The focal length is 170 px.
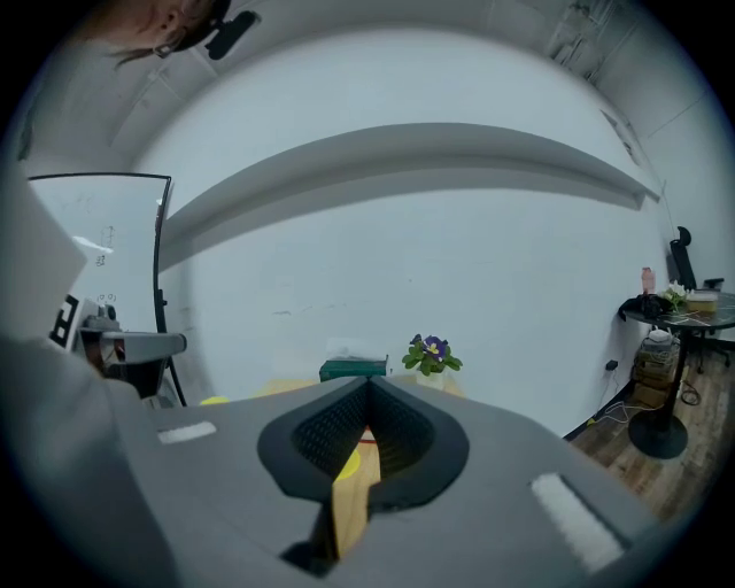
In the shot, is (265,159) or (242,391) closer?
(265,159)

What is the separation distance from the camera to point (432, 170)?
535 mm

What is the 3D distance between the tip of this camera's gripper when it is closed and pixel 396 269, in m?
0.460

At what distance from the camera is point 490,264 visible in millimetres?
512

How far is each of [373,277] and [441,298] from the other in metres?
0.225

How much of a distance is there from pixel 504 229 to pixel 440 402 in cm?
68.1

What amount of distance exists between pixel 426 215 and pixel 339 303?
41.2 centimetres

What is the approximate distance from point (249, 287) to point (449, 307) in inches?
28.51

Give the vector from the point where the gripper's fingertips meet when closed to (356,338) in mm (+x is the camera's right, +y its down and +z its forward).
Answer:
(-39, 97, 440)

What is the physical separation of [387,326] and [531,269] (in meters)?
0.566

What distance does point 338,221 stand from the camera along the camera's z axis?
56.1cm

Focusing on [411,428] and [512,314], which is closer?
[411,428]

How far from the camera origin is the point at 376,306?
54.4 centimetres

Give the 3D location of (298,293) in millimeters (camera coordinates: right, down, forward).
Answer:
(-251, 6, 569)

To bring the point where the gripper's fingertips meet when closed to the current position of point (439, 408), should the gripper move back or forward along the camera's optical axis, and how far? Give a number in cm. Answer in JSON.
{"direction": "back", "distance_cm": 4.0}

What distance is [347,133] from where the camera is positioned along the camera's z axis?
400 millimetres

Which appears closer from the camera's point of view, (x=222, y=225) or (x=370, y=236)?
(x=370, y=236)

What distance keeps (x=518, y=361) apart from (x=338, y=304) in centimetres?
68.1

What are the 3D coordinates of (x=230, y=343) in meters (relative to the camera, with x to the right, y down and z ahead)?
(-0.593, 0.220, 0.596)

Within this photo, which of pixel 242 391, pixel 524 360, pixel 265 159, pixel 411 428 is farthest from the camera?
pixel 242 391

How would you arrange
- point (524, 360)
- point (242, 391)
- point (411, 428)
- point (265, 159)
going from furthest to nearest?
1. point (242, 391)
2. point (524, 360)
3. point (265, 159)
4. point (411, 428)

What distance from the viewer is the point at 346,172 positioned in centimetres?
56.2

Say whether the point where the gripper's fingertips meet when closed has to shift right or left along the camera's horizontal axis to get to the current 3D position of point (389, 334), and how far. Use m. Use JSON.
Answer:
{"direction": "right", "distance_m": 0.067}

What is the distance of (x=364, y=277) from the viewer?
0.549m

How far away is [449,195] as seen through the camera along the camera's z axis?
529mm

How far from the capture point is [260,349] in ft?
1.906

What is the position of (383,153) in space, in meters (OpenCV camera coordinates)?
(0.041, -0.479, 0.504)
